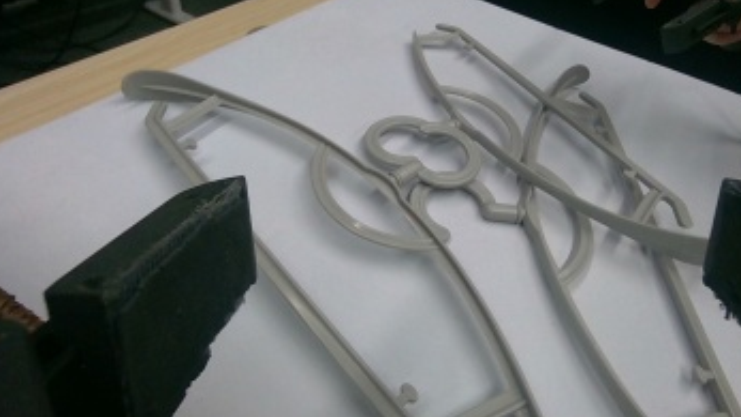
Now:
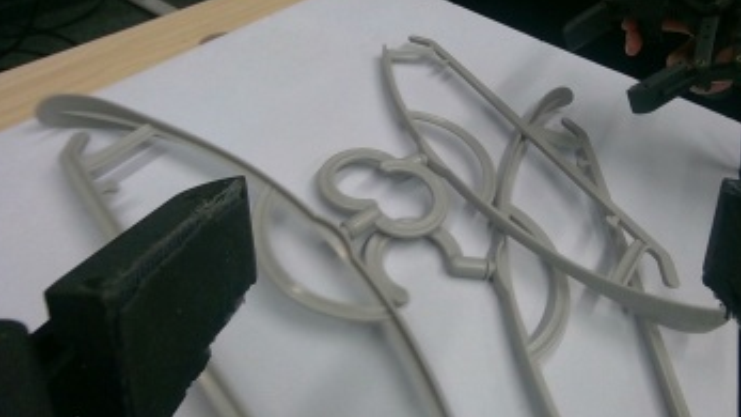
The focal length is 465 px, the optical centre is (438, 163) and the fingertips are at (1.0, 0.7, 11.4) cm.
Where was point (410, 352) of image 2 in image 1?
[457, 275]
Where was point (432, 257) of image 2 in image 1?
[468, 205]
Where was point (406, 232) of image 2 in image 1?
[446, 181]
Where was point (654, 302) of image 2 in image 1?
[670, 237]
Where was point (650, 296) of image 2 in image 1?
[665, 231]
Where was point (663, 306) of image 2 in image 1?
[678, 240]
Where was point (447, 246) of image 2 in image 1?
[481, 196]
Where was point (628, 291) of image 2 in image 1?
[646, 228]
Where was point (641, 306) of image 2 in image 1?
[658, 242]
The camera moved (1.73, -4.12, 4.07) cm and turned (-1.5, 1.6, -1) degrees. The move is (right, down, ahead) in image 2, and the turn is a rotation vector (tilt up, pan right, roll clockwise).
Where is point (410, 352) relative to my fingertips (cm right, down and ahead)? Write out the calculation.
In image 1: (457, 275)
Lens distortion: small
Without the rotation = (457, 275) rotated by (1.5, -1.6, 1) degrees = (442, 262)
Disparity in y = 262 - 352 = -90 px
Pixels from centre = 262 - 163 = 99 px
Depth = (focal length * move down - pixels from centre * move ahead) / disparity = (465 * (-4.12) - 99 * 4.07) / (-90) = (-1915.8 - 402.93) / (-90) = -2318.73 / (-90) = 25.8 cm
Right of the camera = (x - centre x) * depth / focal length = (410 - 438) * 25.8 / 465 = -1.6 cm
Down from the camera = (y - centre y) * depth / focal length = (352 - 163) * 25.8 / 465 = 10.5 cm
Offset = (right, down, depth) - fingertips = (-1.6, 10.5, 25.8) - (1.0, 0.7, 11.4) = (-2.6, 9.8, 14.4) cm
Between the fingers? no
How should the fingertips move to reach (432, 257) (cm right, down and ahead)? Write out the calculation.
In image 1: (468, 205)
Lens distortion: small
Without the rotation = (468, 205) rotated by (1.5, -1.6, 1) degrees = (454, 193)
Disparity in y = 193 - 257 = -64 px
Pixels from centre = 193 - 163 = 30 px
Depth = (focal length * move down - pixels from centre * move ahead) / disparity = (465 * (-4.12) - 30 * 4.07) / (-64) = (-1915.8 - 122.1) / (-64) = -2037.9 / (-64) = 31.8 cm
Right of the camera = (x - centre x) * depth / focal length = (432 - 438) * 31.8 / 465 = -0.4 cm
Down from the camera = (y - centre y) * depth / focal length = (257 - 163) * 31.8 / 465 = 6.4 cm
Offset = (right, down, depth) - fingertips = (-0.4, 6.4, 31.8) - (1.0, 0.7, 11.4) = (-1.4, 5.7, 20.4) cm
Between the fingers? no
